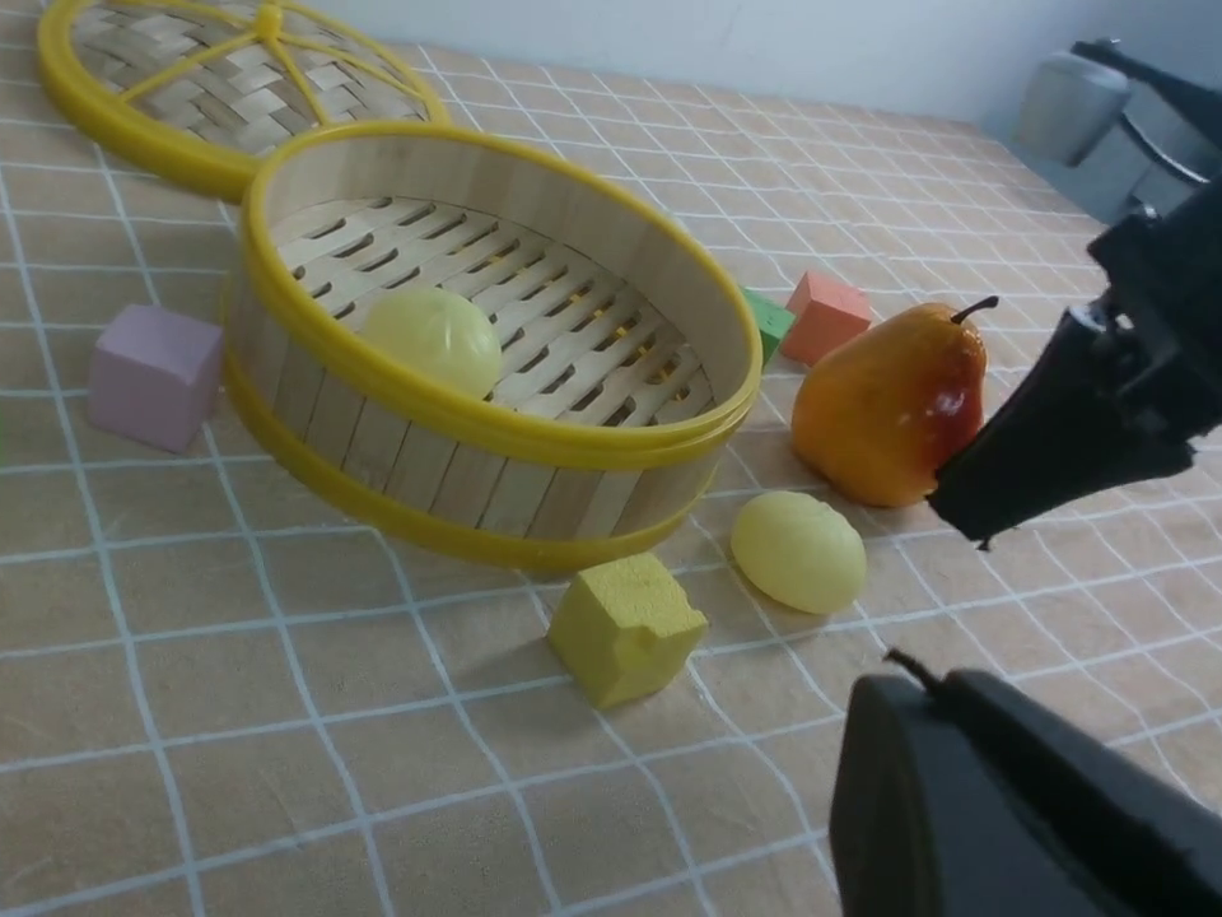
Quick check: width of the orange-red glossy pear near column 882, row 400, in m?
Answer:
Maybe 0.079 meters.
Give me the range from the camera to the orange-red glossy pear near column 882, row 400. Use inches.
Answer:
About 19.7 inches.
